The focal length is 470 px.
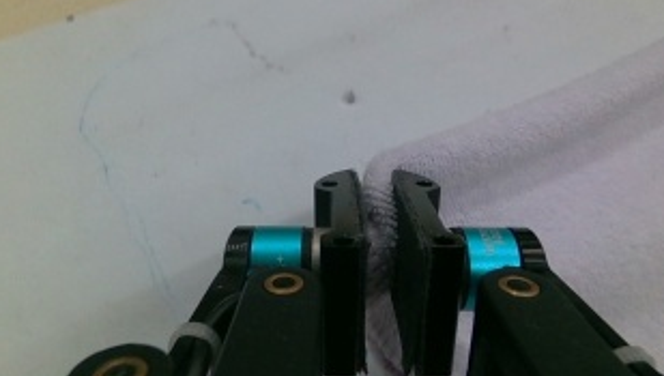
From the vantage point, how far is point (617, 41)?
202 millimetres

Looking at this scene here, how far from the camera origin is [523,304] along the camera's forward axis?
0.221 feet

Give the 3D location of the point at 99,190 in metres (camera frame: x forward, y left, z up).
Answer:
(0.150, 0.075, -0.001)

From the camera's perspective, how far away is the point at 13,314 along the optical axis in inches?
5.08

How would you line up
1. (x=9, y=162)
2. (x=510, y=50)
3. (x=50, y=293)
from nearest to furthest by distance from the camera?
(x=50, y=293)
(x=9, y=162)
(x=510, y=50)

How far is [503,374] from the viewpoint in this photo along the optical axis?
0.065 meters

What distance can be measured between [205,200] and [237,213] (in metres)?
0.012

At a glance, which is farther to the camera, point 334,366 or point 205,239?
point 205,239

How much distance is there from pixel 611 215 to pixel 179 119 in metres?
0.154

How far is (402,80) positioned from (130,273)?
0.119m

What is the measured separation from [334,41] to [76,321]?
0.136 m

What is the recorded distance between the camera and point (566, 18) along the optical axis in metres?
0.208

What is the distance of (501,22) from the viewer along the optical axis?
0.203 meters

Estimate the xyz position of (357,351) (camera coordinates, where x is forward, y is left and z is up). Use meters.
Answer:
(0.084, -0.005, -0.029)

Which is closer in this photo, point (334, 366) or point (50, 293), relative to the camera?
point (334, 366)

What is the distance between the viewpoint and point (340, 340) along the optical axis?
83 mm

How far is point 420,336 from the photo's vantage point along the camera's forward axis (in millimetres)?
83

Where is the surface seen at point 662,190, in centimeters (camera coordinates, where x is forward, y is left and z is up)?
(16.6, -11.8, -0.1)

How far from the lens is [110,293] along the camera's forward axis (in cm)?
13.4

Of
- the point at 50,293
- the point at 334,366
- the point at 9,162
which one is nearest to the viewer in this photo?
the point at 334,366

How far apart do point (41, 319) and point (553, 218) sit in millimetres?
162

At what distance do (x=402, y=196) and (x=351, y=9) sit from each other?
12.9cm

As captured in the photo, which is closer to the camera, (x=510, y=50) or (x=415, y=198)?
(x=415, y=198)
